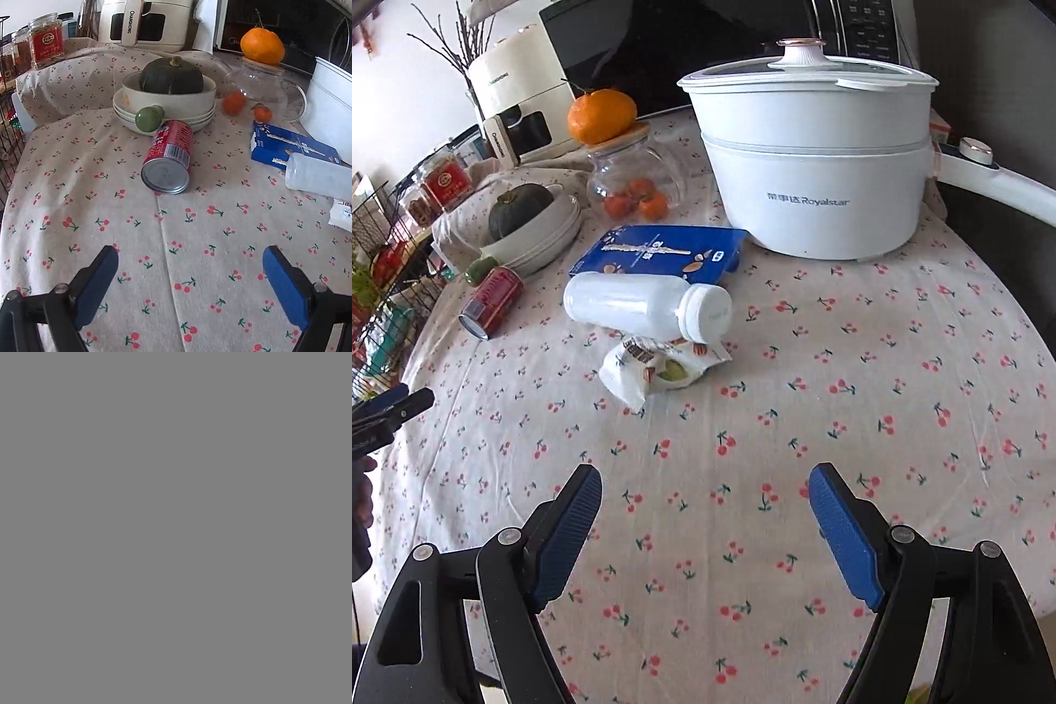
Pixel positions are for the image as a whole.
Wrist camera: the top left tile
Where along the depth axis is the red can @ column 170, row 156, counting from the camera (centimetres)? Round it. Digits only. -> 18
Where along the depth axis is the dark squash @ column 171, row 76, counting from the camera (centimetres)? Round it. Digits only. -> 23
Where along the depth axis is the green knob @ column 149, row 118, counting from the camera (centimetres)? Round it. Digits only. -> 20
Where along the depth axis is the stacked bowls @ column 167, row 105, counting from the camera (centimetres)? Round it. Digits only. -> 23
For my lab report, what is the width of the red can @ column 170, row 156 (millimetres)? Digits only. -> 45
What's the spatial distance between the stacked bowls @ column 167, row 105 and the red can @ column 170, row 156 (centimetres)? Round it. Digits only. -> 9
